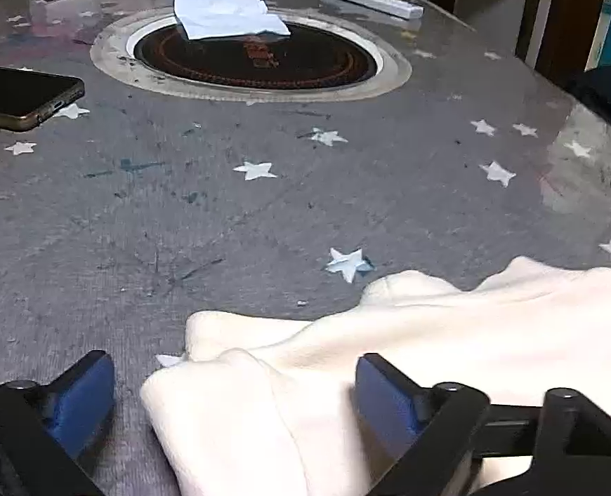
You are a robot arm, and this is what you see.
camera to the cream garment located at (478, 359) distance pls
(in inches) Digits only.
7.0
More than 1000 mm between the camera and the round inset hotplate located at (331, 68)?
no
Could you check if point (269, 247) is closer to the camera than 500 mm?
yes
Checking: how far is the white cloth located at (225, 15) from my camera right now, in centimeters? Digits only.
54.6
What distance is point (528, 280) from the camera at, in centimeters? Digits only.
21.4
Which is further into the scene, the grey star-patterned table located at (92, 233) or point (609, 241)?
point (609, 241)
